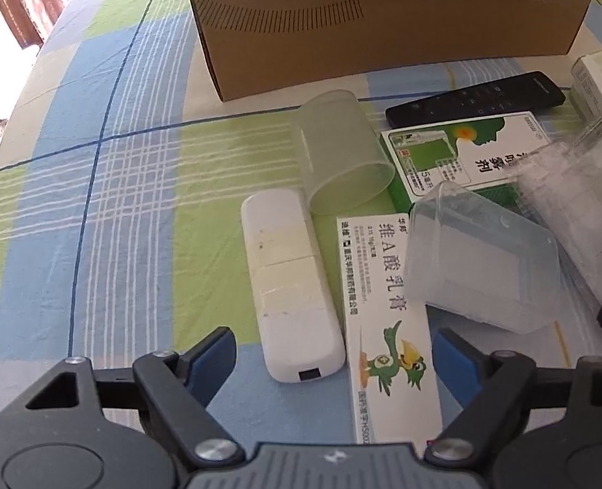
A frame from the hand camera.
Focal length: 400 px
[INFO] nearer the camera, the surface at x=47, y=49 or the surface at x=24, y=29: the surface at x=47, y=49
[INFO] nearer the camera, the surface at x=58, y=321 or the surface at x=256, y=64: the surface at x=58, y=321
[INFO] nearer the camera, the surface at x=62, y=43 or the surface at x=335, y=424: the surface at x=335, y=424
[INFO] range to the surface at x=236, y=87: 285 mm
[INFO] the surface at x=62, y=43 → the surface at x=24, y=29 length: 1220 mm
